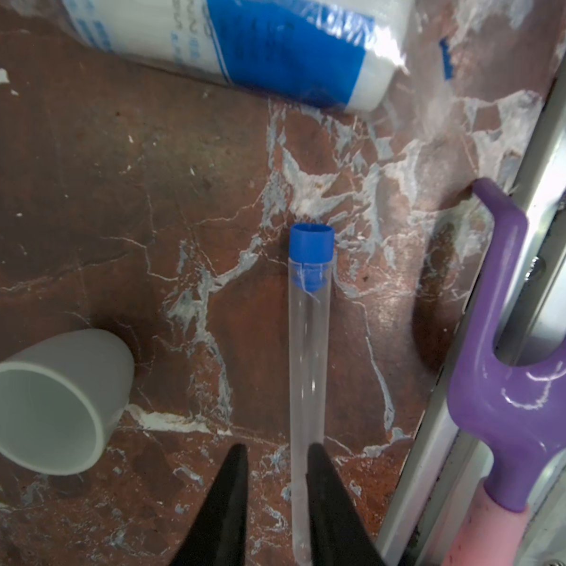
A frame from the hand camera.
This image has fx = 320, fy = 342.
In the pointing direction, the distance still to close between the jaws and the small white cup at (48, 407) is 0.026 m.
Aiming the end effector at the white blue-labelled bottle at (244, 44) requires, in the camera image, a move up.
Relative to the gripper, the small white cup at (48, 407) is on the left.
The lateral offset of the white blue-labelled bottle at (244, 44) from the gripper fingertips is 0.007 m to the left.
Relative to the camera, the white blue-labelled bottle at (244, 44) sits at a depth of 0.076 m.
